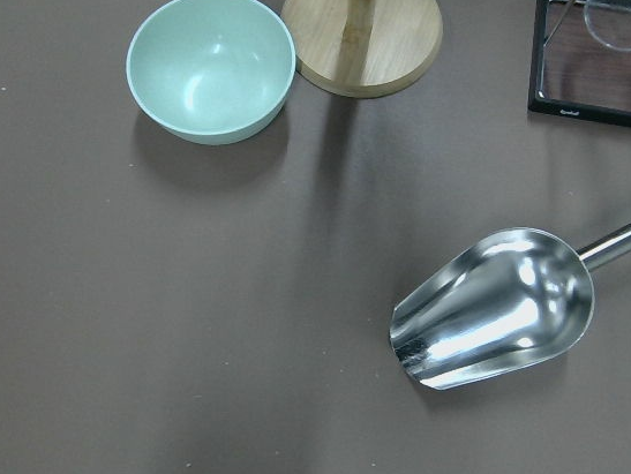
Question: Find the depth of the surface at (x=426, y=325).
Answer: 0.400 metres

Question: For this image, determine the depth of the surface at (x=174, y=368).
Answer: 0.410 metres

Question: Is the gap between the camera and the surface at (x=412, y=204) smaller than 0.93 metres?
Answer: yes

Question: Is the surface at (x=554, y=192) farther from the camera than the surface at (x=476, y=377), or is it the other way around?
Answer: the surface at (x=554, y=192)

Question: the depth at the surface at (x=23, y=435)?
Answer: 0.395 metres

